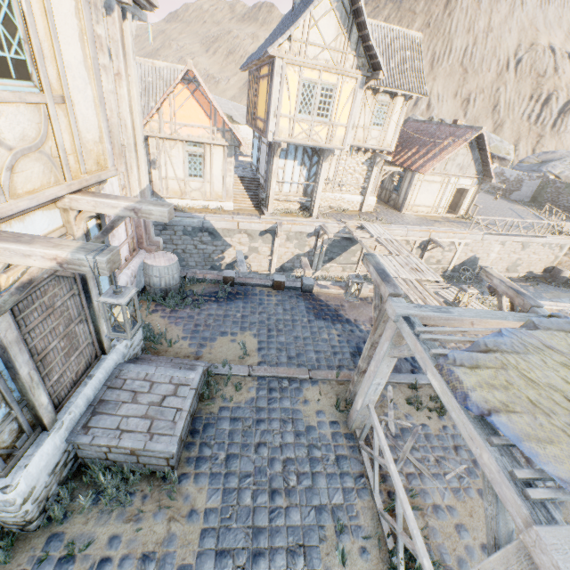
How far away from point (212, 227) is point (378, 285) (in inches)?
443

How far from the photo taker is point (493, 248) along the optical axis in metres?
20.2

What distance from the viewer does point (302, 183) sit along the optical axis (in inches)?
656

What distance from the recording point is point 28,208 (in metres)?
3.10

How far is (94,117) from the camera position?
4.01 meters

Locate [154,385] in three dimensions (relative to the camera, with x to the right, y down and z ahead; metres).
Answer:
(-2.37, 1.82, 5.18)

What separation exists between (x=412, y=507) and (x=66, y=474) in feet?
18.0

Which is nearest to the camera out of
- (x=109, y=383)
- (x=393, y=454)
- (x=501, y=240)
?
(x=109, y=383)

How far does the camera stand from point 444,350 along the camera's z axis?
359cm

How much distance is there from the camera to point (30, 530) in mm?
3828

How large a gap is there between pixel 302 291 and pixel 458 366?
6821 mm

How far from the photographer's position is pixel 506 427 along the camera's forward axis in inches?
104

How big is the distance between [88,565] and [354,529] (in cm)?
369

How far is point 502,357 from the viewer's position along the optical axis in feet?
11.5

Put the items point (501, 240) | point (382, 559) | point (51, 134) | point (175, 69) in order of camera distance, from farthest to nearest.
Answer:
point (501, 240) > point (175, 69) > point (382, 559) > point (51, 134)

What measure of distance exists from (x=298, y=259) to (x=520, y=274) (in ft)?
60.6

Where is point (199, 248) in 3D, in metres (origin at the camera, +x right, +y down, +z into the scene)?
(-4.51, -1.96, 15.11)

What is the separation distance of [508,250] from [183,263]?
73.6ft

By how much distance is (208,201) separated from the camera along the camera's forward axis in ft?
51.6

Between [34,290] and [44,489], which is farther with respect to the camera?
[44,489]

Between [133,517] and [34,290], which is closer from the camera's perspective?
[34,290]

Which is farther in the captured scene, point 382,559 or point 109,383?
point 109,383

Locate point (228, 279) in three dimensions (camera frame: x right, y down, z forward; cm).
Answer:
(-188, -19, 945)
